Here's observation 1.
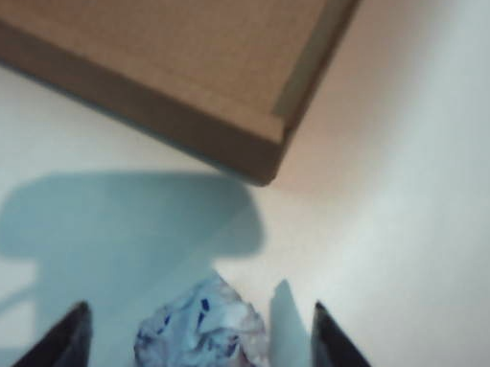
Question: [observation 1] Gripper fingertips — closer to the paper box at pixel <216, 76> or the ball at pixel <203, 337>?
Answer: ball

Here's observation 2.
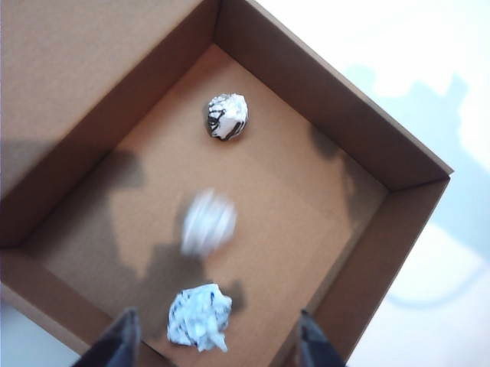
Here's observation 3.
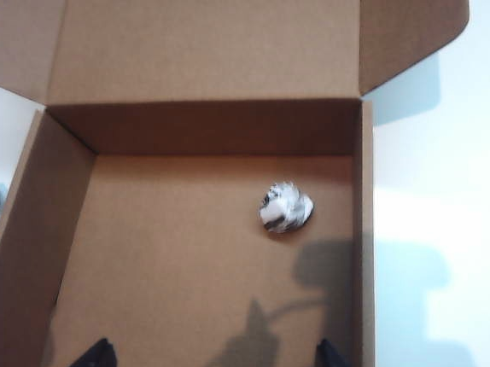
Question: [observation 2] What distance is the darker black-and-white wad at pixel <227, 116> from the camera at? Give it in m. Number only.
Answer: 0.232

